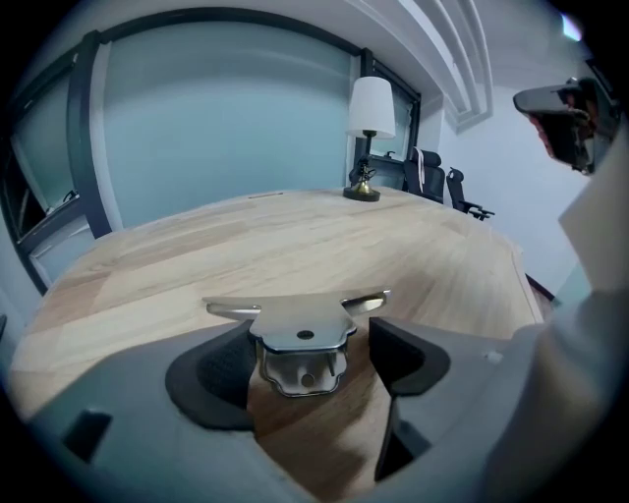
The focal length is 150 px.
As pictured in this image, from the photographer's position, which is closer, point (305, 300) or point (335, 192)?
point (305, 300)

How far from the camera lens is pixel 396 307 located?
0.413ft

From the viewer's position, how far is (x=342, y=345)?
0.073m

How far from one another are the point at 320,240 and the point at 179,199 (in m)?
0.840

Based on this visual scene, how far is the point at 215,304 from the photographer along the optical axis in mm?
114

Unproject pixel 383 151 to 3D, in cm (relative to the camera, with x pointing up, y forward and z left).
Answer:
(92.2, 117.8, -65.2)

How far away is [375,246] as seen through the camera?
221 mm

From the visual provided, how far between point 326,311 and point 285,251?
11.8cm

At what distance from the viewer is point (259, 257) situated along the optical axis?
0.617 ft

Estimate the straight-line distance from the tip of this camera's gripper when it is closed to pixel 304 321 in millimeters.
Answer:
20

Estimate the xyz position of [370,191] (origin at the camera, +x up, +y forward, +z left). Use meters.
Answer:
(0.197, 0.466, -0.187)

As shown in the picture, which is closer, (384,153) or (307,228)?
(307,228)

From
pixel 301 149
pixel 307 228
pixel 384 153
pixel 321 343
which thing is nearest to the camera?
pixel 321 343

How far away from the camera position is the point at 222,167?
2.132 feet

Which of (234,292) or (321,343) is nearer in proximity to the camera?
(321,343)

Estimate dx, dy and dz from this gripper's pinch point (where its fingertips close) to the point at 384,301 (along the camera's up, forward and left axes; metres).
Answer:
(0.003, 0.023, -0.060)

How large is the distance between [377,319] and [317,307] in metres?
0.047

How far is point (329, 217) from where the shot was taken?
0.318 m

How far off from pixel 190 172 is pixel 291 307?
875 mm

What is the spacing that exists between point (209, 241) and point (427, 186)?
66.45 inches

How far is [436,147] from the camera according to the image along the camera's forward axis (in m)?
1.107

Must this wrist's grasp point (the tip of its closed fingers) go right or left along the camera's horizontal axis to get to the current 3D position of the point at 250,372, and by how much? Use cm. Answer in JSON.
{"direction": "left", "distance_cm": 5.3}

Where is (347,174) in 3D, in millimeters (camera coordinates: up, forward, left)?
(591, 1081, -258)

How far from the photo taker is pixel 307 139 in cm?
80.9

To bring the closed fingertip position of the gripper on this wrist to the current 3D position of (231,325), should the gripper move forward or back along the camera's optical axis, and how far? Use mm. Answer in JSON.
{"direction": "back", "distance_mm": 24}

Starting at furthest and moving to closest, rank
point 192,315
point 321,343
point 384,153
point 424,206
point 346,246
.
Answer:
point 384,153
point 424,206
point 346,246
point 192,315
point 321,343

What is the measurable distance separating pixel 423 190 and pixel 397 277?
4.910ft
